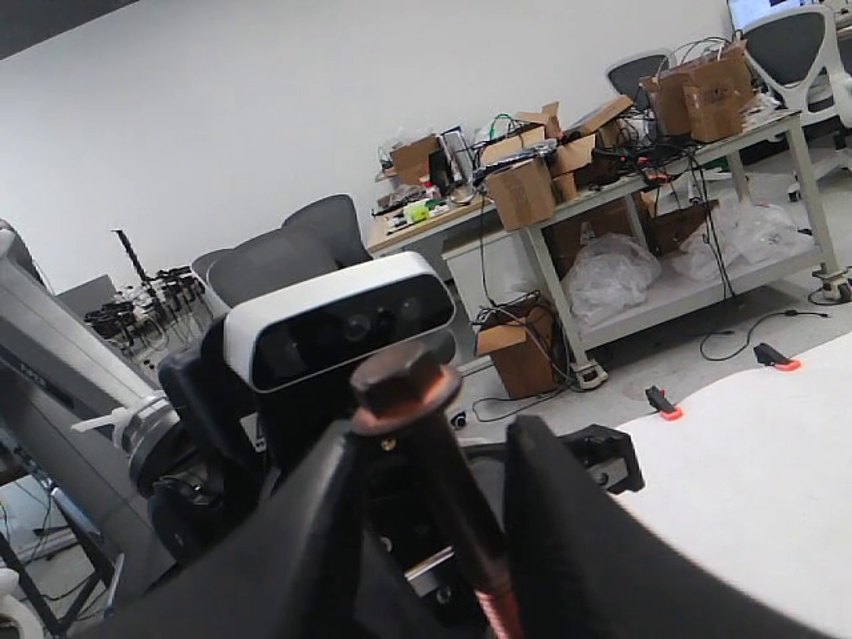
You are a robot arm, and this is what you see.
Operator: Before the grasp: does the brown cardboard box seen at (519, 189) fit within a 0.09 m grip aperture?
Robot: nope
